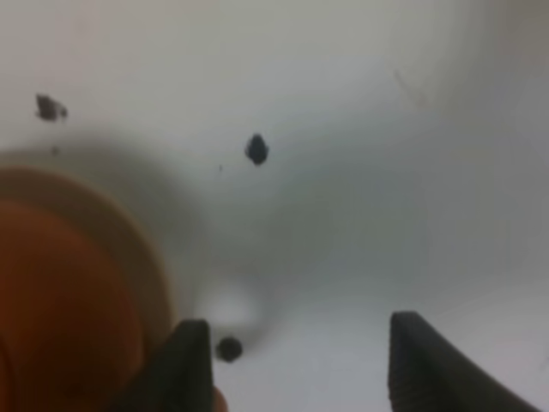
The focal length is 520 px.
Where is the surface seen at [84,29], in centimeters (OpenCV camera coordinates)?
(-6.4, -5.9, 17.6)

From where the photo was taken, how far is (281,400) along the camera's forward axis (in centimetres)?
17.5

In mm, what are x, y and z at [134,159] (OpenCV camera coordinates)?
(-47, -16, 175)

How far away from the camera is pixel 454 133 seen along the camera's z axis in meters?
0.176

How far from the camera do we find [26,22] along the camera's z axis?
176 millimetres

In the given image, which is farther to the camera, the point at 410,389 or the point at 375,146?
the point at 375,146

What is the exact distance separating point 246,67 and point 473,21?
7.7 centimetres

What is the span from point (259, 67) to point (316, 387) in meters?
0.109

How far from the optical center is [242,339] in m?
0.175

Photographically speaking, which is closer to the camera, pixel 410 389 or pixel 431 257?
pixel 410 389

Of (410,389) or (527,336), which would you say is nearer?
(410,389)

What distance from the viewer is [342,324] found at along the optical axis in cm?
17.5

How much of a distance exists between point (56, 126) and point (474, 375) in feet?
0.486

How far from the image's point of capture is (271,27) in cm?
17.6

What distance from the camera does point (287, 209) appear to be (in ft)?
0.575

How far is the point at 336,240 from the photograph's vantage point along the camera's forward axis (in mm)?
175

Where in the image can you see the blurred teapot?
(60,300)
